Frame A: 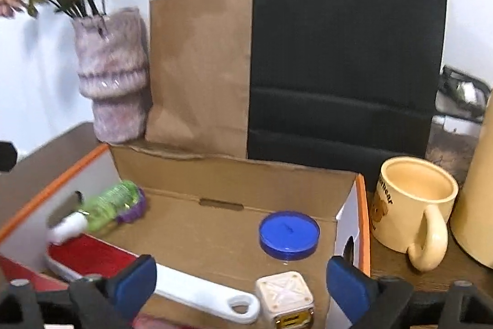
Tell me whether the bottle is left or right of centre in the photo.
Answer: left
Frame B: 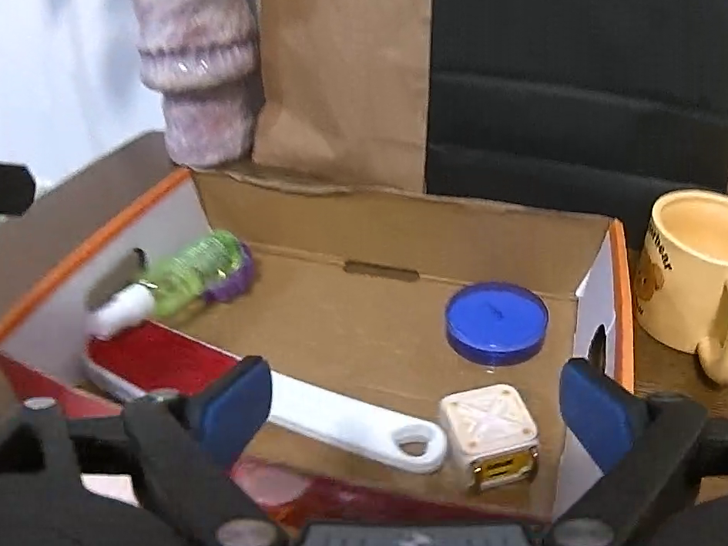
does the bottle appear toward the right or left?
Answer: left
